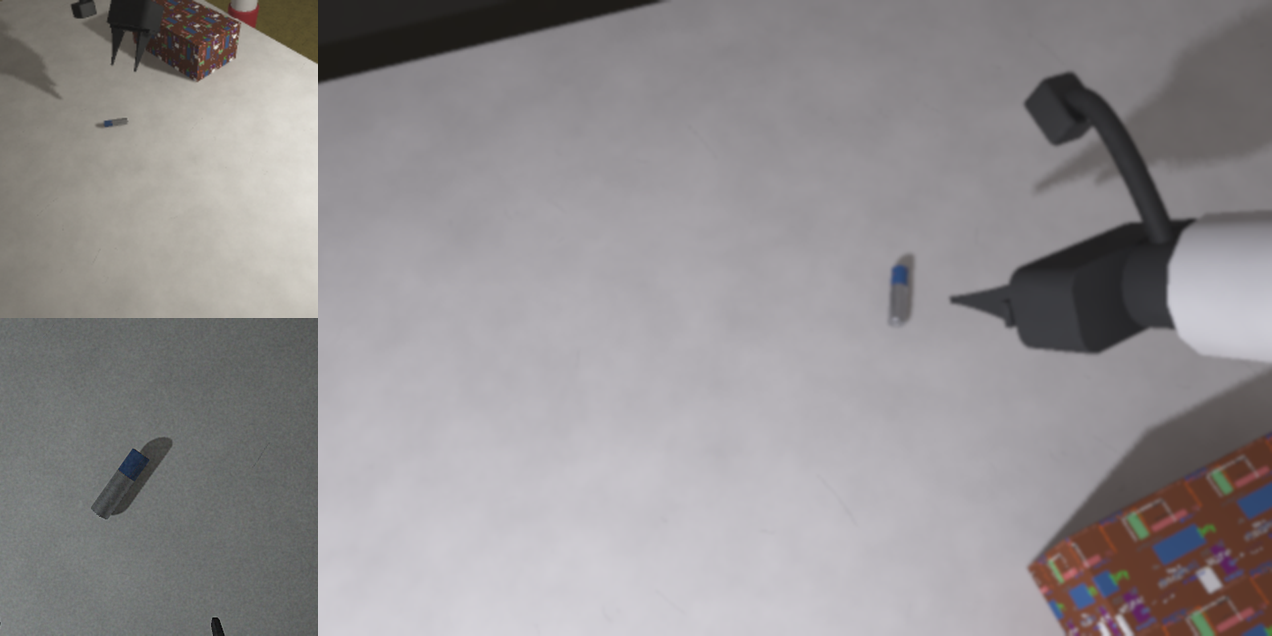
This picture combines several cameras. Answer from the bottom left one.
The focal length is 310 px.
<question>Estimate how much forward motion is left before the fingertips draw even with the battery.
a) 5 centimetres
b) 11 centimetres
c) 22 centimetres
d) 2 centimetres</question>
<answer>b</answer>
